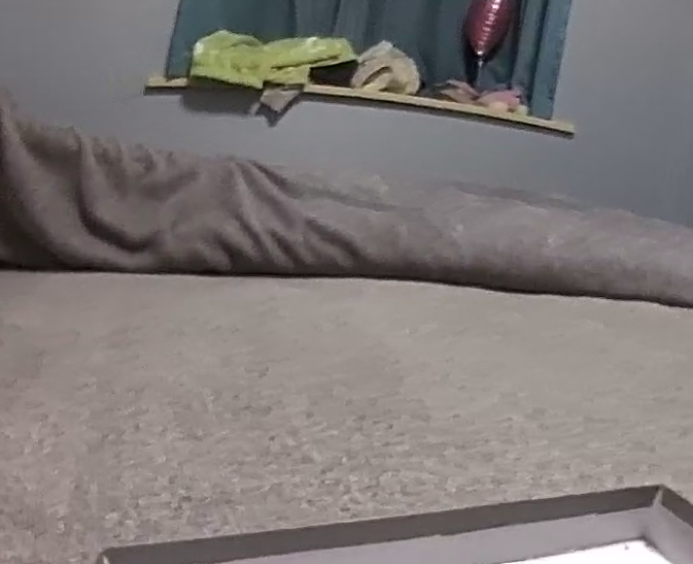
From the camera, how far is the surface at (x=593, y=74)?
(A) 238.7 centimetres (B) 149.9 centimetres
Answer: (A)
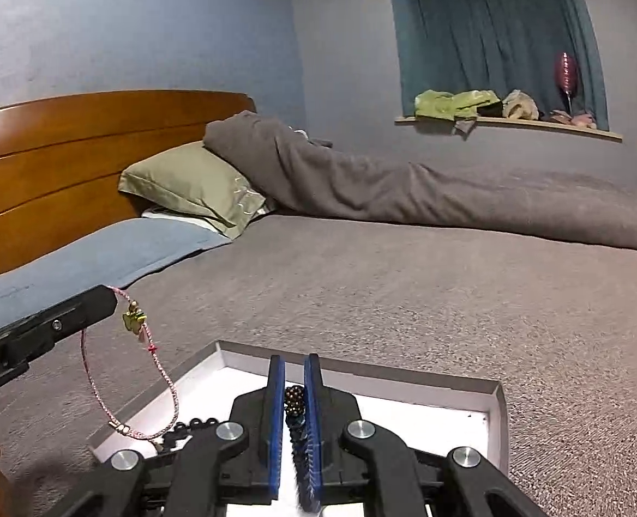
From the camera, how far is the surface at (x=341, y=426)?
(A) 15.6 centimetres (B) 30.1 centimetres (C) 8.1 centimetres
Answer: (C)
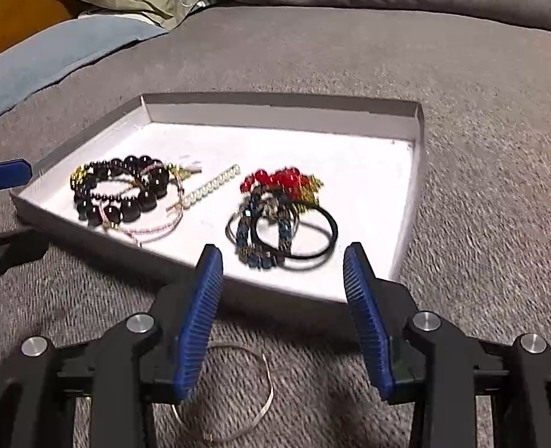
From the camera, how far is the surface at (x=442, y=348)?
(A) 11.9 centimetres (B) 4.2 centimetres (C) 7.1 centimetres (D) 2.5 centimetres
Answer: (C)
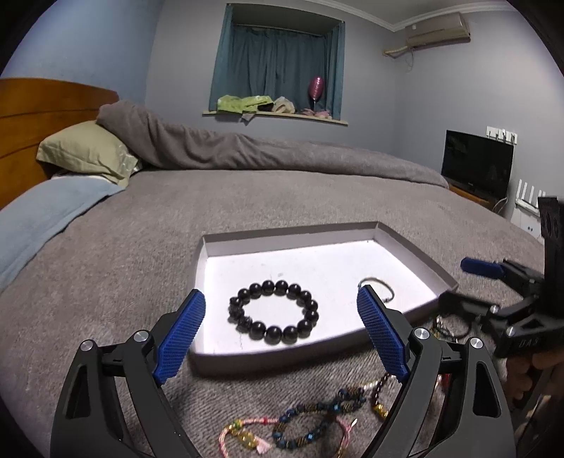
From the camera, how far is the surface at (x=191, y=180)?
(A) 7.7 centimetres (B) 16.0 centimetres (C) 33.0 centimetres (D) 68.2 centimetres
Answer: (D)
